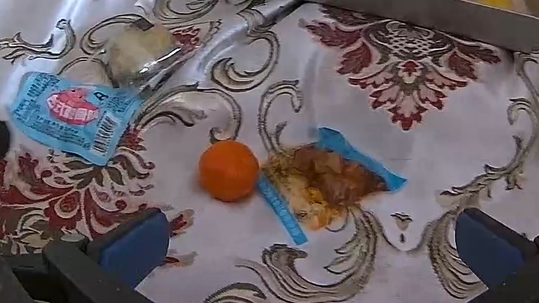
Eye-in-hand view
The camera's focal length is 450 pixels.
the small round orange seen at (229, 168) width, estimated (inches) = 1.4
